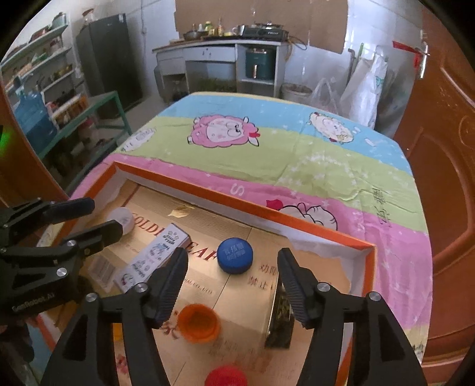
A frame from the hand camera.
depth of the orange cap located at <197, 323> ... 11.0 cm
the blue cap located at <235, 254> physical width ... 2.9 cm
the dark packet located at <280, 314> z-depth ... 10.2 cm
